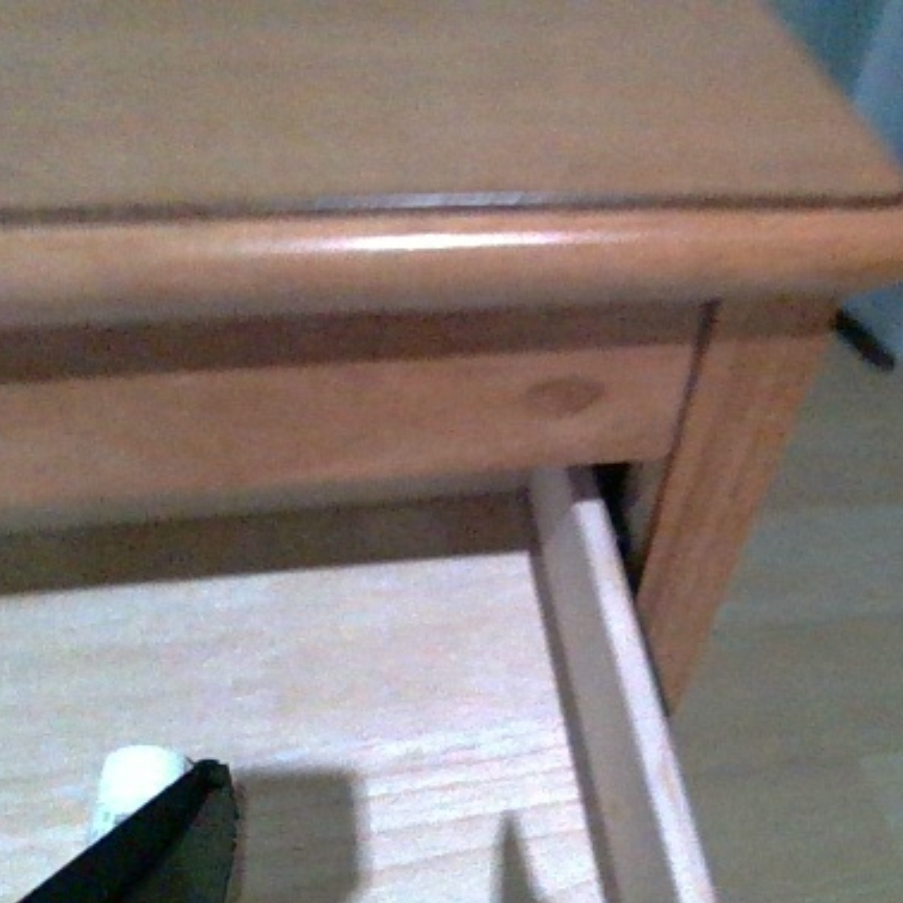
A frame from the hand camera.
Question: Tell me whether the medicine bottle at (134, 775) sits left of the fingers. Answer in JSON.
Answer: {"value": true}

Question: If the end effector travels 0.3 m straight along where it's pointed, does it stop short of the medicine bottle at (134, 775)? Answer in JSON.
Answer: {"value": false}

